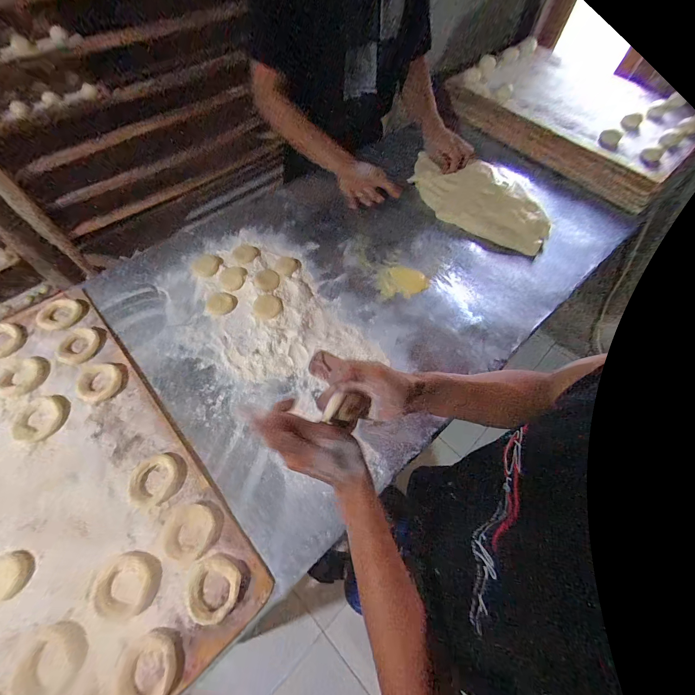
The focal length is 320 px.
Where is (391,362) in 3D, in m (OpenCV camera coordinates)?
(0.075, 0.026, 0.537)

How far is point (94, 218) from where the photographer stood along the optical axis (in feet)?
4.465

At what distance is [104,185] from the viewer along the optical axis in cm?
131.0

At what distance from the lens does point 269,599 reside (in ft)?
1.254

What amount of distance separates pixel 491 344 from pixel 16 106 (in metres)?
1.530

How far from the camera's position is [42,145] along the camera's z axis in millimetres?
1088

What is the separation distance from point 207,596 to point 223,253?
22.26 inches

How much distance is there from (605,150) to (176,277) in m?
1.068

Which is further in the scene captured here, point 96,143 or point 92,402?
point 96,143

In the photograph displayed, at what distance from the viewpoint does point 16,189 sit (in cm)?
112.5

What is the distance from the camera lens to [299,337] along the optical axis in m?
0.542

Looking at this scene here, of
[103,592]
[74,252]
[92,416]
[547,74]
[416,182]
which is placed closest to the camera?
[103,592]

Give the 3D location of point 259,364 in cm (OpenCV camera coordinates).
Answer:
(-14.9, 2.9, 53.2)

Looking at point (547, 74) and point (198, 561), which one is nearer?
point (198, 561)

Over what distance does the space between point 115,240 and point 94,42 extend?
2.403 feet

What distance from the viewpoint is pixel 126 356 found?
529mm

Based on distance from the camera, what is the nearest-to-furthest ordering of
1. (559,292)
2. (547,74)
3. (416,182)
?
(559,292)
(416,182)
(547,74)

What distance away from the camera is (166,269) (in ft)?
2.039

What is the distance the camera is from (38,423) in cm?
46.5

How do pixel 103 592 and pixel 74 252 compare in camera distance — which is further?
pixel 74 252

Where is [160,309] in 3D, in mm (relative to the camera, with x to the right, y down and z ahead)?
(-342, -70, 578)

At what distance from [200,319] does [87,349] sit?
178 millimetres

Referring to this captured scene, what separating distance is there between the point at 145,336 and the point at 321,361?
38.4 cm
